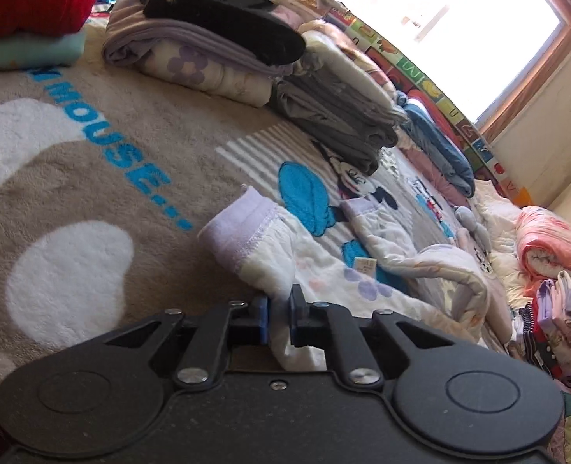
depth of the blanket located at (82, 175)
Answer in centimeters. Round it.
Answer: 15
Give me the depth of pixel (144, 37). Answer in centimeters. Round it.
Answer: 22
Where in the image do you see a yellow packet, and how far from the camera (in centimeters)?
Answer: yellow packet not visible
How far would I have to move to get from pixel (57, 258) to pixel (457, 32) in a straight line, in centimeters? Round it.
Answer: 204
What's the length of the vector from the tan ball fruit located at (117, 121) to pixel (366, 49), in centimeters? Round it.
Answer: no tan ball fruit in view
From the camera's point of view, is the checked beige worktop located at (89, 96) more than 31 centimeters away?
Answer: no checked beige worktop in view
